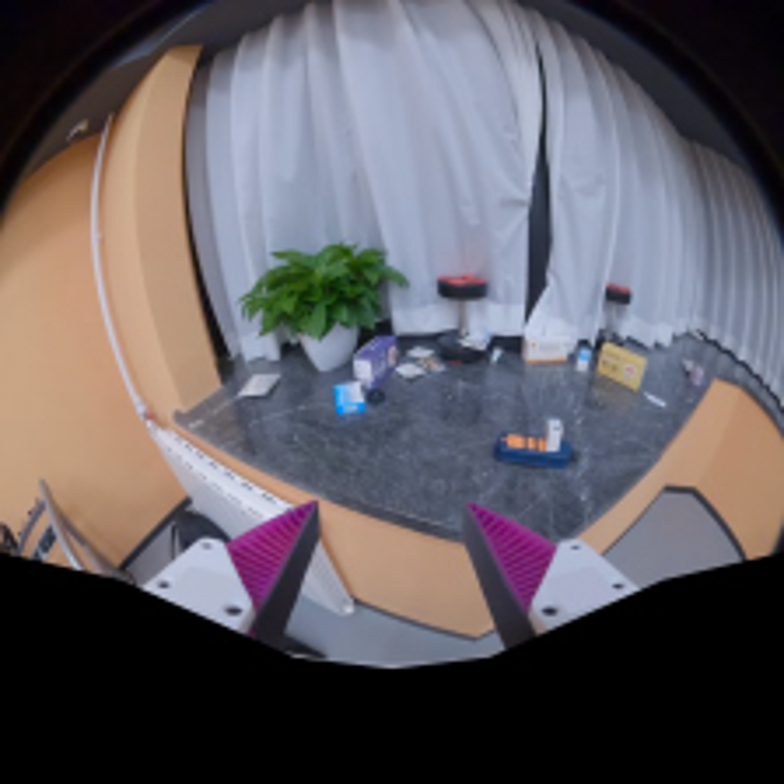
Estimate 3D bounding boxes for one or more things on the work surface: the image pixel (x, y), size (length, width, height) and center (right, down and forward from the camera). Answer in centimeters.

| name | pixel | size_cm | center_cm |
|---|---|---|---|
| blue tray | [516, 456] | [17.0, 3.4, 3.7] | [29.4, 13.5, 58.5] |

